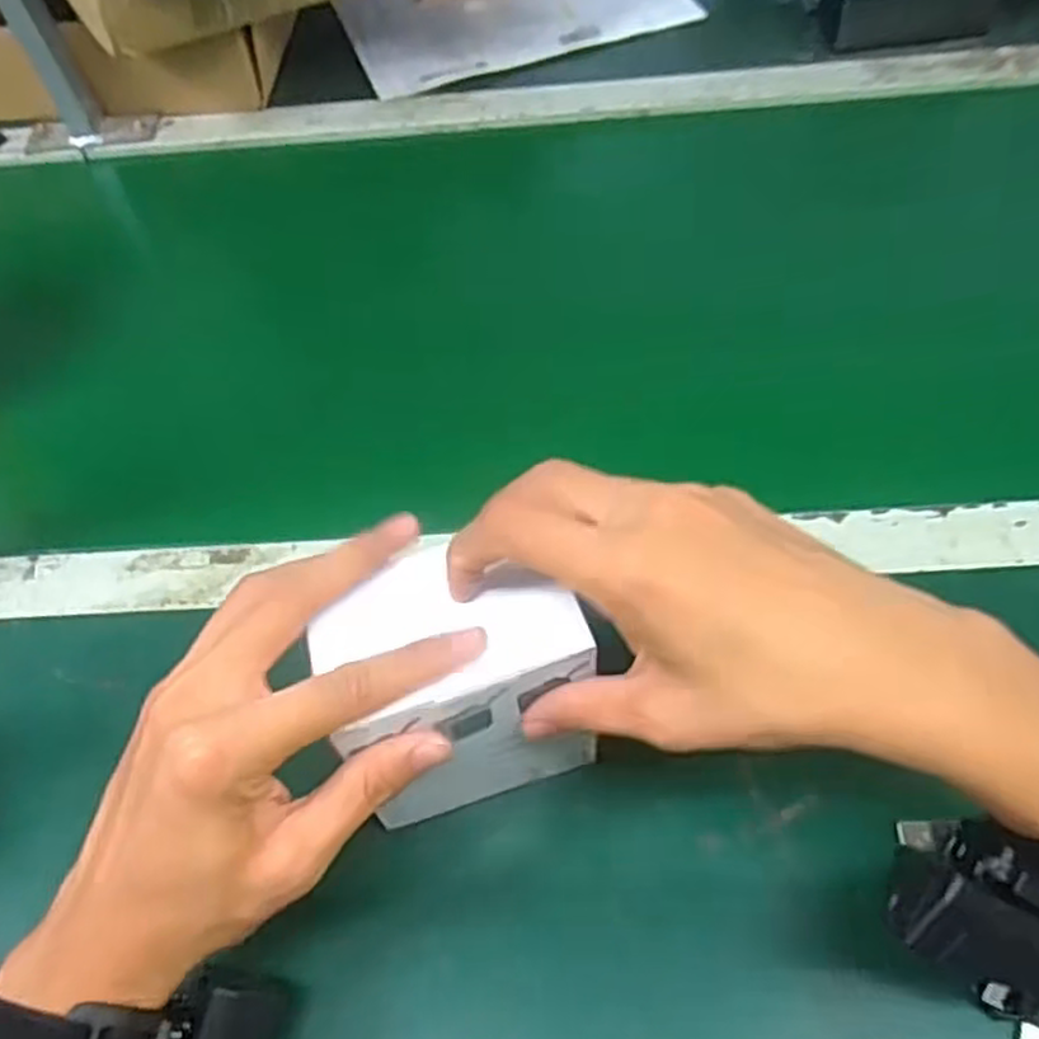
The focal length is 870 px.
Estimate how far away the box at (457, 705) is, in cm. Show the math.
Edge pixels: (330, 737), (597, 647)
True span ≈ 11.5 cm
Span in pixels = √((597 - 330)² + (737 - 647)²) = 282 px
Distance from the camera = focal length · true span / span in pixels = 870 · 11.5 / 282 = 35.5 cm
